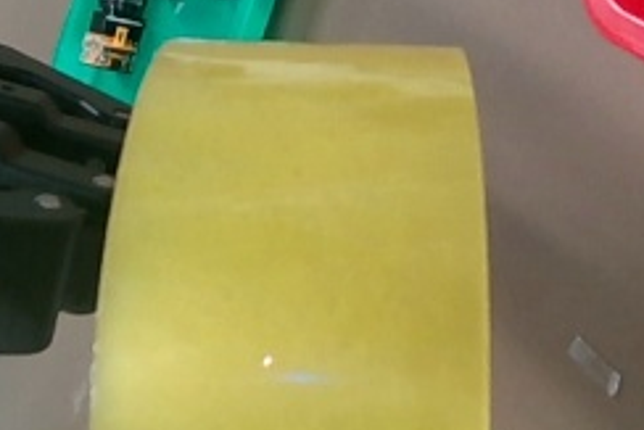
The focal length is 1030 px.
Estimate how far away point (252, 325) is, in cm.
12.6
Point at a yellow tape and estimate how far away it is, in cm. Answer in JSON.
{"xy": [291, 349], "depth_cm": 12.5}
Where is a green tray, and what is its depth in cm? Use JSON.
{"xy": [196, 17], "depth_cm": 69.8}
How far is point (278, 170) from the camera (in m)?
0.137
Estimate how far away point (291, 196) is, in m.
0.134
